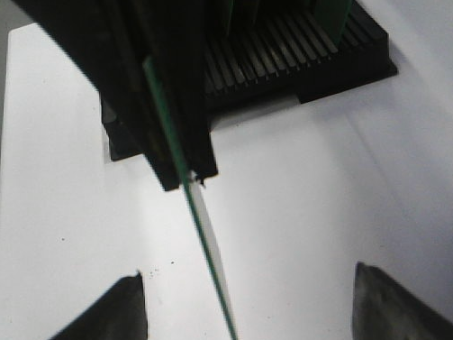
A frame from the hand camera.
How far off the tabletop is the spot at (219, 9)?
4.0 cm.
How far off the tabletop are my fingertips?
17.8 cm.
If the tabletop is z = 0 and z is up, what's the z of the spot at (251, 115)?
0.0 cm.
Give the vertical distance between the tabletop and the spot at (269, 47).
3.3 cm.
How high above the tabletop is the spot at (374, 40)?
3.4 cm.
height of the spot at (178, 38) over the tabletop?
22.3 cm.
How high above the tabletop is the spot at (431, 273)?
0.0 cm.
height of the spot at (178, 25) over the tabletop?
22.6 cm.
